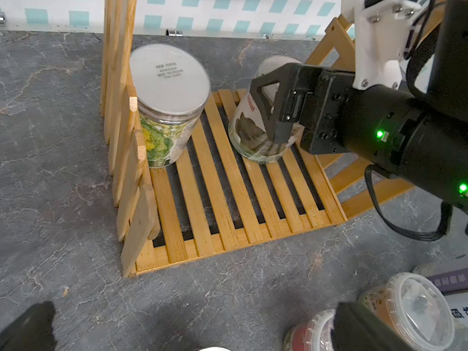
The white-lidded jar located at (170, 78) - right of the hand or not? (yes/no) no
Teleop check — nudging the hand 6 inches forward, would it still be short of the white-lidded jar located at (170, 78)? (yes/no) yes
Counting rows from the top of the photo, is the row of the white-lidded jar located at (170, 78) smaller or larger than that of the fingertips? smaller
